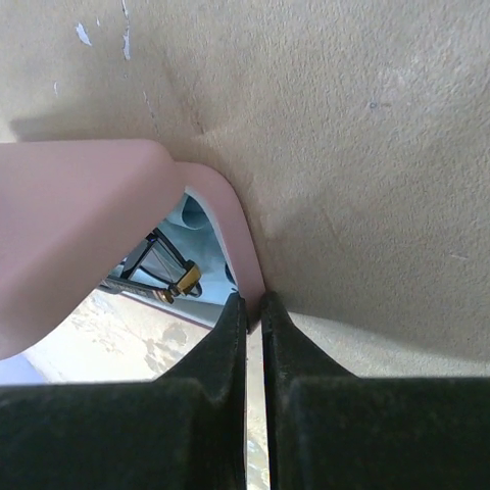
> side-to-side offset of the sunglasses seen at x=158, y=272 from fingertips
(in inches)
About 1.6 in left, I think.
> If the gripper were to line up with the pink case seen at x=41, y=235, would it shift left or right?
Left, no doubt.
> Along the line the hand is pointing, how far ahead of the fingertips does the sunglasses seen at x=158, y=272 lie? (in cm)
Approximately 1.2 cm.
